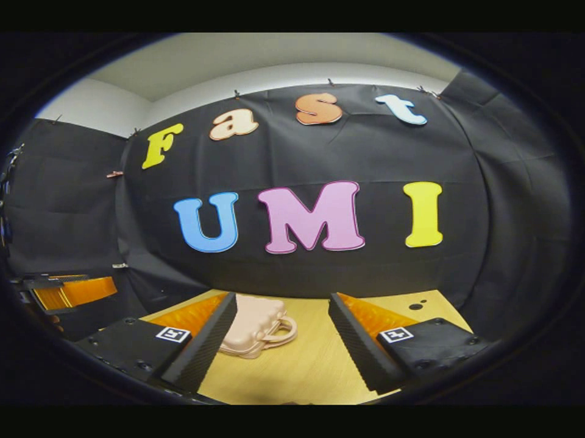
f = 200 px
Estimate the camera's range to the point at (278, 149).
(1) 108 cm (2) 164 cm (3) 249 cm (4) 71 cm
(4) 71 cm
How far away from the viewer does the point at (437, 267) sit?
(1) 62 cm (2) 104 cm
(1) 62 cm
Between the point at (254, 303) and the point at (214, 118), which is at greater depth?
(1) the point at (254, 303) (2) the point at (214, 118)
(2) the point at (214, 118)
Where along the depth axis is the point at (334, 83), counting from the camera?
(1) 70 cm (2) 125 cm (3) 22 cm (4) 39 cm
(1) 70 cm
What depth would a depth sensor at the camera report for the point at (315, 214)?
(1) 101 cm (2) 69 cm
(2) 69 cm
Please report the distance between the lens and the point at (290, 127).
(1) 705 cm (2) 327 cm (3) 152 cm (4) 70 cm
(4) 70 cm
